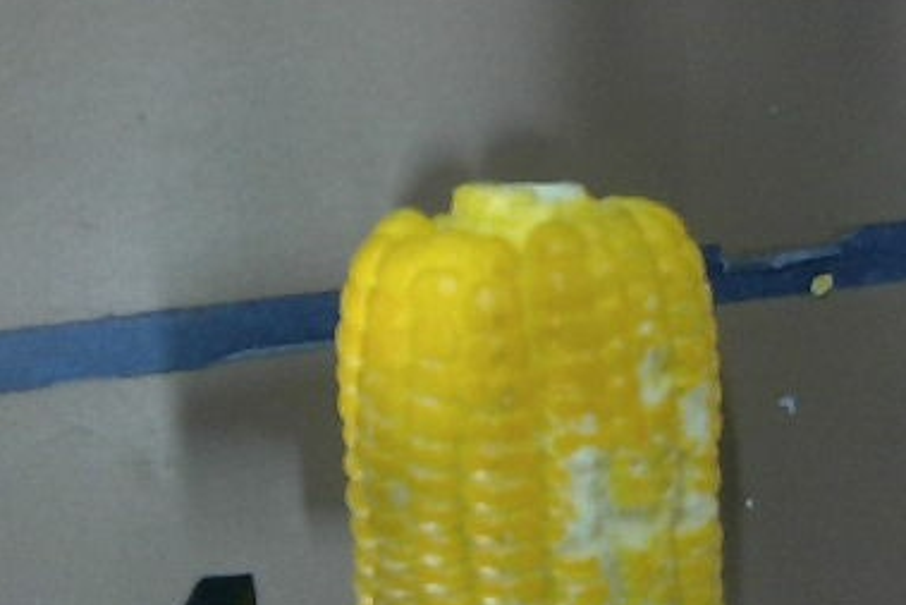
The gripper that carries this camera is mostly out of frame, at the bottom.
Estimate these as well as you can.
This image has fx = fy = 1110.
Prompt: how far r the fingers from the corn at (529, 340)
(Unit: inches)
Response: 1.9

